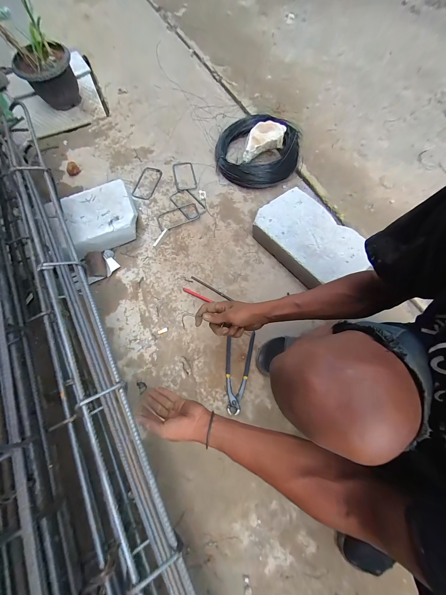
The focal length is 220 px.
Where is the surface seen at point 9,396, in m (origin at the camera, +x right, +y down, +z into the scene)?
(-0.369, 0.170, 0.372)

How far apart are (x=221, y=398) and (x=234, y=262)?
0.393 meters

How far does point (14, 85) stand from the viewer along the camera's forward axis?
93.3 centimetres

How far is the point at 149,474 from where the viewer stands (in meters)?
0.308

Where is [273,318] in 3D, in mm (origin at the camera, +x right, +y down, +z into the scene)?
(104, 43, 443)

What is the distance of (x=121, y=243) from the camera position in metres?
0.694

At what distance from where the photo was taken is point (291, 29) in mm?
1033

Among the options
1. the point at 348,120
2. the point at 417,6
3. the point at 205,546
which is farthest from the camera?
the point at 417,6

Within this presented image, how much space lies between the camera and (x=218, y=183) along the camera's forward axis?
774 millimetres

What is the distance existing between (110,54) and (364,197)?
1.401 meters

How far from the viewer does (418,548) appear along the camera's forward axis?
189 mm

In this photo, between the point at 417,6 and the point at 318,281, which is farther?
the point at 417,6

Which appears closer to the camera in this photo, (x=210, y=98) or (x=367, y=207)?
(x=367, y=207)

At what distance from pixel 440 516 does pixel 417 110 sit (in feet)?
4.205

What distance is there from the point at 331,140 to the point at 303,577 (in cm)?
124.8

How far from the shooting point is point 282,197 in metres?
0.662

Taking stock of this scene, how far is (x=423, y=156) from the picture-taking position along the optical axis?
788mm

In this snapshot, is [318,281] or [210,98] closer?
[318,281]

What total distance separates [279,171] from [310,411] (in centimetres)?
76.4

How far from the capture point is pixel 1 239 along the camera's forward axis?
46.9 cm

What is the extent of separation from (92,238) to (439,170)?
1.164 meters

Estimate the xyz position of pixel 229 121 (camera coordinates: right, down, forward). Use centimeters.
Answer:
(2.7, -70.1, 85.7)

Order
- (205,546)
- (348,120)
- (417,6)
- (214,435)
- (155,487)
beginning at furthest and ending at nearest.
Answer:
(417,6), (348,120), (205,546), (214,435), (155,487)
